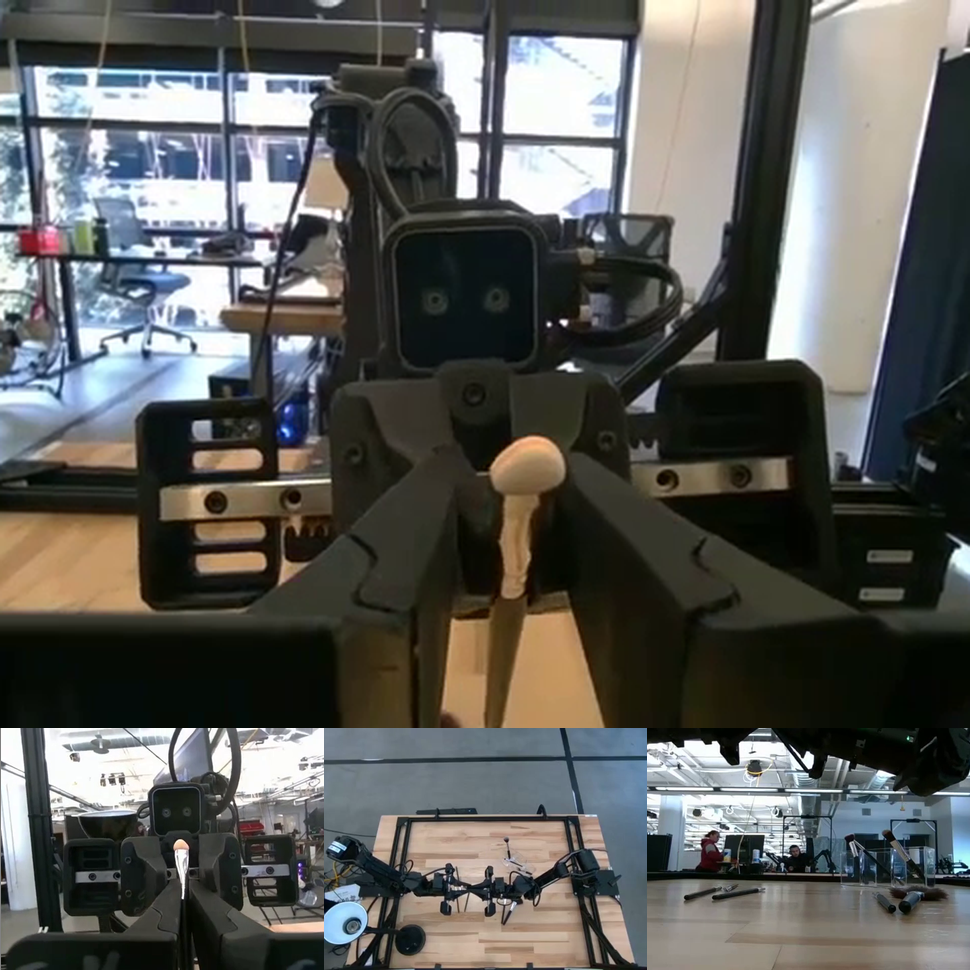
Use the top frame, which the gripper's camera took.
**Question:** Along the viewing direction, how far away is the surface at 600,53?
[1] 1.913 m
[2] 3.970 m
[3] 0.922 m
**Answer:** [2] 3.970 m

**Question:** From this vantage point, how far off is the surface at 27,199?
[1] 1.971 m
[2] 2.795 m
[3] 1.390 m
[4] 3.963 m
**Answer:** [4] 3.963 m

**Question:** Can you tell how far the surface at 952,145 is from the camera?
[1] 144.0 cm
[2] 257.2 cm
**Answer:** [2] 257.2 cm

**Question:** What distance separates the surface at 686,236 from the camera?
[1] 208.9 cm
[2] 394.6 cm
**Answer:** [2] 394.6 cm

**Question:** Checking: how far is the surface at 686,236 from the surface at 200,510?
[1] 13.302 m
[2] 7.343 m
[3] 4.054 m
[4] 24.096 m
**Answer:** [3] 4.054 m

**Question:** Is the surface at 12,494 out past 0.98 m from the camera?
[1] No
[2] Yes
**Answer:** [1] No

